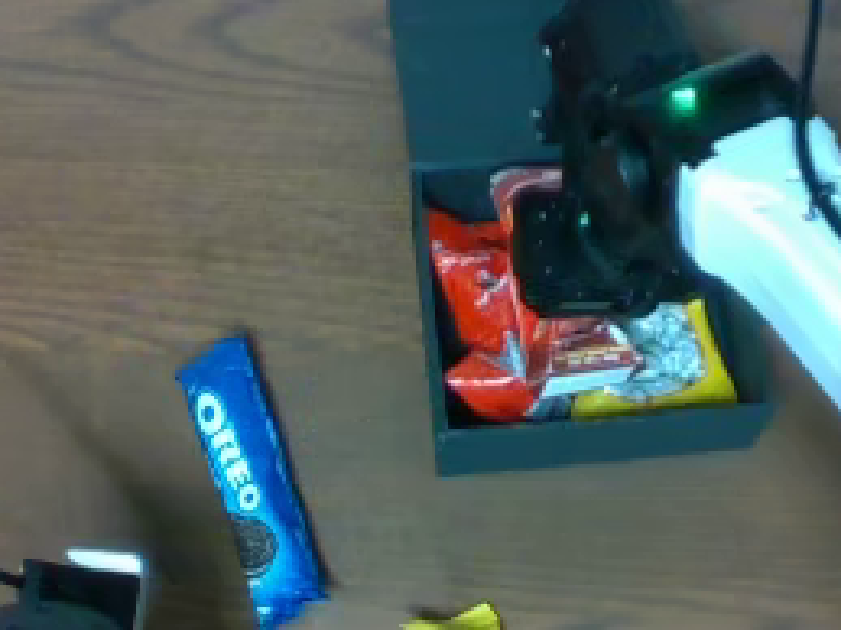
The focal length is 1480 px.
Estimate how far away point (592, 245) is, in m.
0.764
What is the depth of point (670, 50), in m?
0.696
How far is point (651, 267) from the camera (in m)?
0.761
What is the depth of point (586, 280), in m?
0.794
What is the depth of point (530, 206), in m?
0.803
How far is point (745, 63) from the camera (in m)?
0.645
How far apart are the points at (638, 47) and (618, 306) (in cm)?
15.9
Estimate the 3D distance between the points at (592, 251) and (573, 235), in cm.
2.2
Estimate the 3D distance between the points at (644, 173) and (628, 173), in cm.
0.7
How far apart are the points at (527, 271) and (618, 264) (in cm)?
5.7
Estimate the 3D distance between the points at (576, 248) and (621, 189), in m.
0.138
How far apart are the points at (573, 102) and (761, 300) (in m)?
0.174
